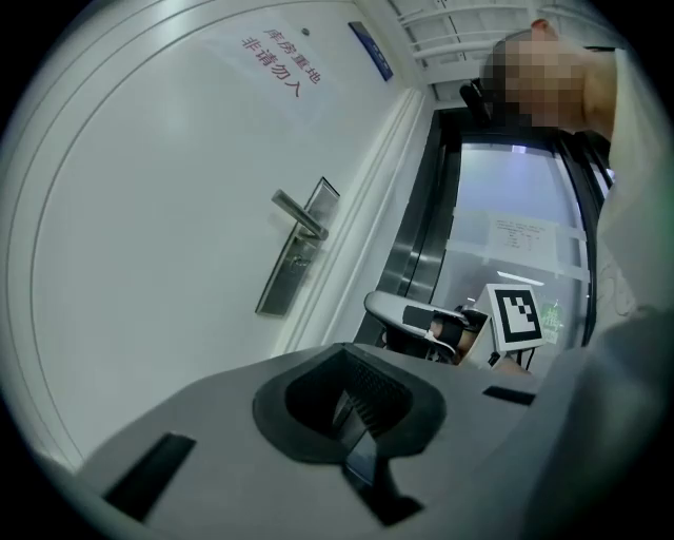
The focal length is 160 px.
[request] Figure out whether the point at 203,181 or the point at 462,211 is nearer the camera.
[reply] the point at 203,181
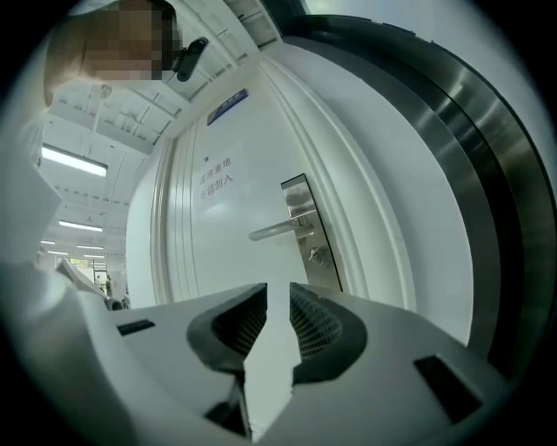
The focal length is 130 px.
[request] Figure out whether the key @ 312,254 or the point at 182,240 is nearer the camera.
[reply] the key @ 312,254
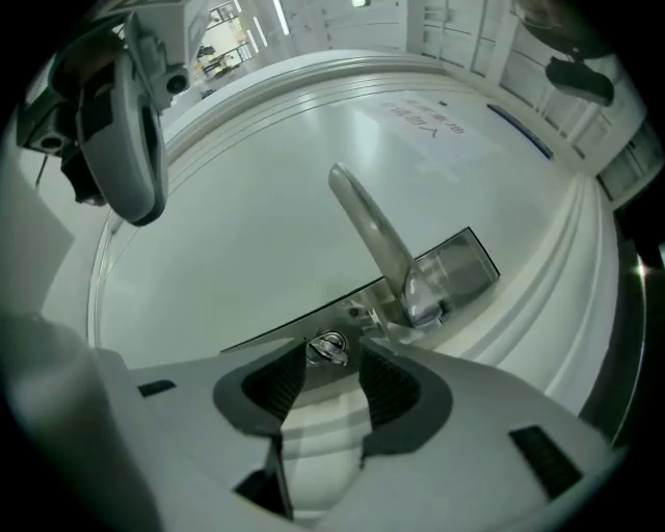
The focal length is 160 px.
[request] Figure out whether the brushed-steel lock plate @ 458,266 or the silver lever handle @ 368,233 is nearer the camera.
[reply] the silver lever handle
